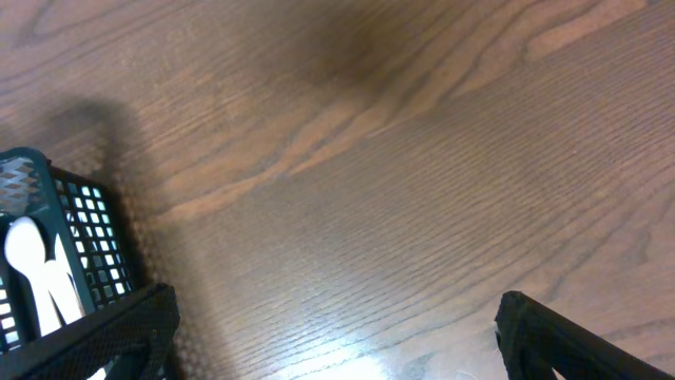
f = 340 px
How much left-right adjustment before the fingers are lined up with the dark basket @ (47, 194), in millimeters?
200 millimeters to the left to line up with the dark basket @ (47, 194).

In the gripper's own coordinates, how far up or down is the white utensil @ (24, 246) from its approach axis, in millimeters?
In gripper coordinates, the vertical correction needed to align with the white utensil @ (24, 246) is 103 millimeters down.

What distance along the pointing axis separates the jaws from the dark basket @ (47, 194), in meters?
0.139 meters more.

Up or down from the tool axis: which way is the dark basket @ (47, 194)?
In the gripper frame, the vertical direction toward the dark basket @ (47, 194) is down.

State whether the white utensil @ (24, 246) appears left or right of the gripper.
Left, judging by the image.

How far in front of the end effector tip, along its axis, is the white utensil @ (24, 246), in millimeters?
I'd say 182 millimeters.

